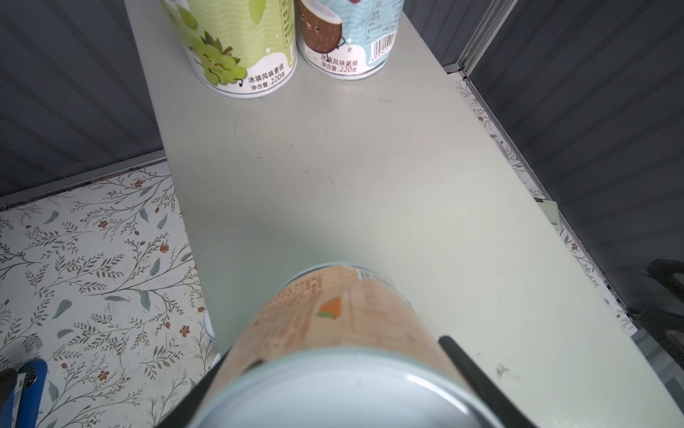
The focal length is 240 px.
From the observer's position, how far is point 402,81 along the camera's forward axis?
0.18 metres

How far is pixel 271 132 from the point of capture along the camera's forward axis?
159 millimetres

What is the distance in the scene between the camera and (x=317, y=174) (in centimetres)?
15.3

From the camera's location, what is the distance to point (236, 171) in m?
0.15

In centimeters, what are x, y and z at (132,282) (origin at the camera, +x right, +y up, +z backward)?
(-38.2, -11.5, -43.7)

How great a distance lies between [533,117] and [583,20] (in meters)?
0.19

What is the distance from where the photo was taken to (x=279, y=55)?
0.15 m

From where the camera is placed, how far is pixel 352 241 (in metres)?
0.14

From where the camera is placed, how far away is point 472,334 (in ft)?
0.43

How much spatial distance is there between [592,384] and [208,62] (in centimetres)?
27.7

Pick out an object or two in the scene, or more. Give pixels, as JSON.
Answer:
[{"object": "peach-orange can", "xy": [340, 325]}]

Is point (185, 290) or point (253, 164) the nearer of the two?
point (253, 164)

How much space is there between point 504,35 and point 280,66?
730 mm

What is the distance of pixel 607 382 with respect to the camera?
131 mm

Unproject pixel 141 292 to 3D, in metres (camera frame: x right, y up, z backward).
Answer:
(-0.363, -0.132, -0.433)

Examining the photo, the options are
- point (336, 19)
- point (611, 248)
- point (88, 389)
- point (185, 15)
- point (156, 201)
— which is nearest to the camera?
point (185, 15)

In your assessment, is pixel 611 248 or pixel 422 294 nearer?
pixel 422 294

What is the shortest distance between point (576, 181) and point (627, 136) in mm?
125
